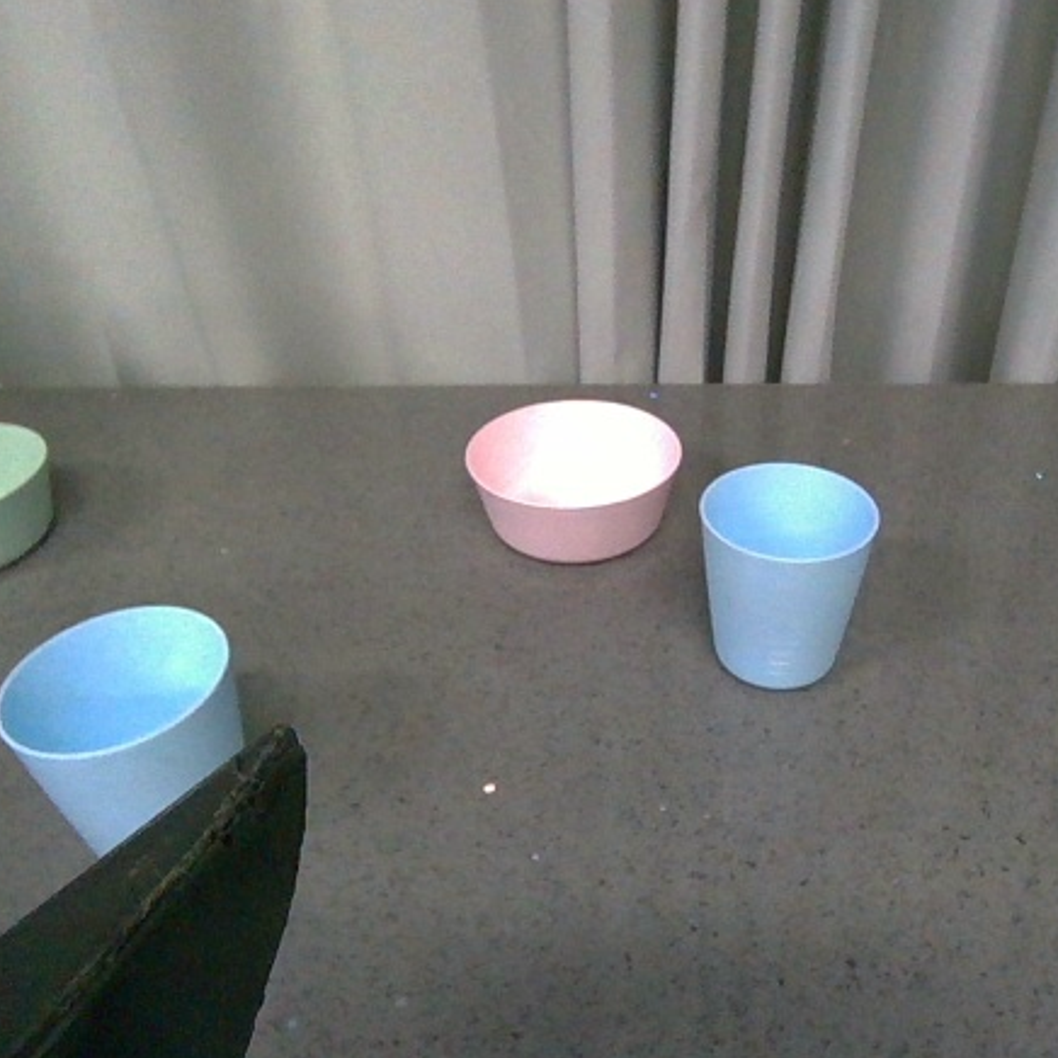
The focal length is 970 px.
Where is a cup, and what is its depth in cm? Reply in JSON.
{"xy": [792, 530], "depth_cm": 45.6}
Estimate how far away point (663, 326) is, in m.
0.683
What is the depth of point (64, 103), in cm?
60.9
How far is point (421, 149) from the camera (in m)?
0.610
